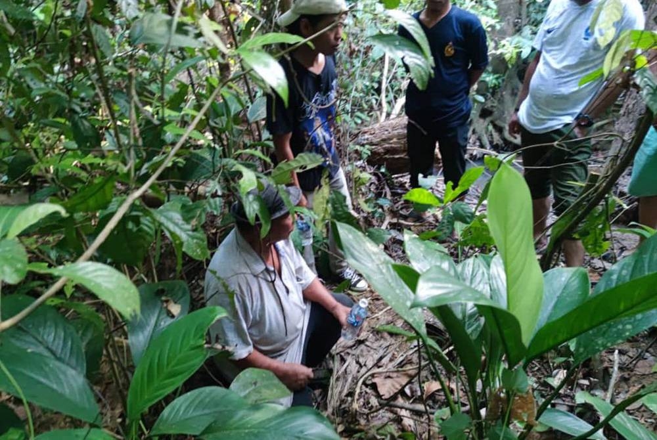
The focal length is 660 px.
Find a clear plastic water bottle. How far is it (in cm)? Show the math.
Pixel: (306, 242)
Edge pixels: (300, 215), (315, 272)
Span in the image = sqrt((315 - 300)**2 + (272 - 215)**2) = 59 px
Real span ~ 24.9 cm
Distance = focal length * real span / span in the image = 660 * 24.9 / 59 = 278.5 cm
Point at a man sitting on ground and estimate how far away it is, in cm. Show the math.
Pixel: (274, 299)
Edge pixels: (252, 191), (303, 404)
Span in the image = sqrt((303 - 252)**2 + (404 - 191)**2) = 219 px
Real span ~ 78.0 cm
Distance = focal length * real span / span in the image = 660 * 78.0 / 219 = 235.1 cm
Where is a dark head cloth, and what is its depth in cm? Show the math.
Pixel: (269, 202)
Edge pixels: (230, 213), (300, 193)
Span in the image = sqrt((300 - 230)**2 + (213 - 193)**2) = 73 px
Real span ~ 23.7 cm
Distance = focal length * real span / span in the image = 660 * 23.7 / 73 = 214.3 cm
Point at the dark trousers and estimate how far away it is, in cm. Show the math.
Pixel: (319, 342)
Edge pixels: (297, 405), (335, 293)
Span in the image = sqrt((335 - 297)**2 + (405 - 293)**2) = 118 px
Real span ~ 48.1 cm
Distance = focal length * real span / span in the image = 660 * 48.1 / 118 = 269.0 cm
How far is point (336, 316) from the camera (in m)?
2.64
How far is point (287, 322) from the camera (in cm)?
241.4
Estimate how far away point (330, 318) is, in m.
2.68
